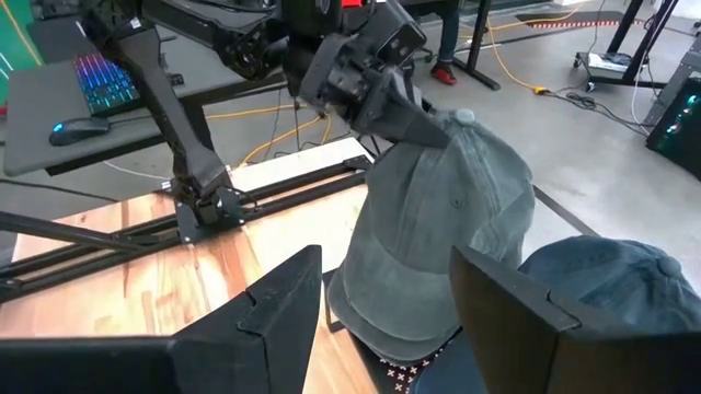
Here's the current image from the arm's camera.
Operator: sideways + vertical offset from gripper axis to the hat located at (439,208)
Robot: right 2.6 in and down 2.7 in
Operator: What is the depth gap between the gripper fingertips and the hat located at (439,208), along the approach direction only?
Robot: 8.2 in
